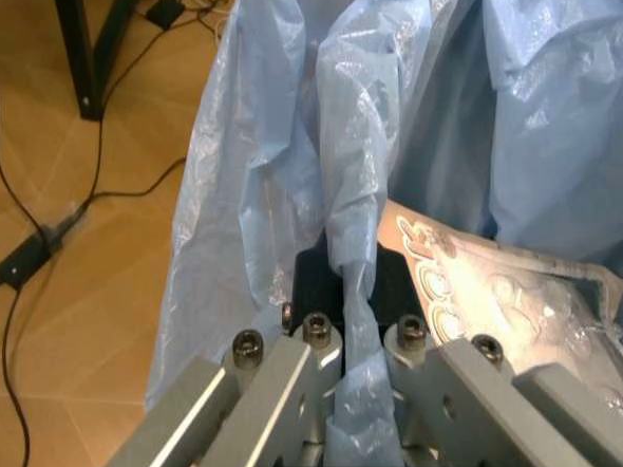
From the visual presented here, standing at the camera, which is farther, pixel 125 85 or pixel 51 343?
pixel 125 85

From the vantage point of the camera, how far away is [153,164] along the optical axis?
1.069 meters

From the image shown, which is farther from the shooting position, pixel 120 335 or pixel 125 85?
pixel 125 85

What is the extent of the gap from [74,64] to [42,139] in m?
0.196

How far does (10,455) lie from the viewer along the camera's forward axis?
0.659 metres

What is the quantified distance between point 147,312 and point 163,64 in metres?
0.771

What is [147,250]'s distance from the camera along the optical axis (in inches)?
36.65

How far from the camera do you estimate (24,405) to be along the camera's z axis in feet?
2.297

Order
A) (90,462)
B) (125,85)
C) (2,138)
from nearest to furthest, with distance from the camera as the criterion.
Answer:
(90,462) → (2,138) → (125,85)

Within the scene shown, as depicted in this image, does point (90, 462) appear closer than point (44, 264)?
Yes

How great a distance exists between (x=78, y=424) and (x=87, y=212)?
0.425 meters

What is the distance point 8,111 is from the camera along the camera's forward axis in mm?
1017

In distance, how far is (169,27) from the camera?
1.399 m

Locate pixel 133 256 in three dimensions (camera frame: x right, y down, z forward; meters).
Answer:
(-0.473, 0.046, 0.914)

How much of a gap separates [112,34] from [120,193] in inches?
19.85

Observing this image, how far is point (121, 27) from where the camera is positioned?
1.254m

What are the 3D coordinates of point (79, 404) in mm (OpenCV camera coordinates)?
(-494, 273, 726)

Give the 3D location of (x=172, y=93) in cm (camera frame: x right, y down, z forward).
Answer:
(-49.7, -37.4, 123.9)

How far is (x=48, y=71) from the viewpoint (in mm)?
1128

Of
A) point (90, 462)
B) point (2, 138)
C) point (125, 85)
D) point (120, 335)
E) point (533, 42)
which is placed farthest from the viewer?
point (125, 85)

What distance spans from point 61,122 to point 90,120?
0.075 metres

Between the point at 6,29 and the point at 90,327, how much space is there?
91.8cm

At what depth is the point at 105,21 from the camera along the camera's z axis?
1230 millimetres
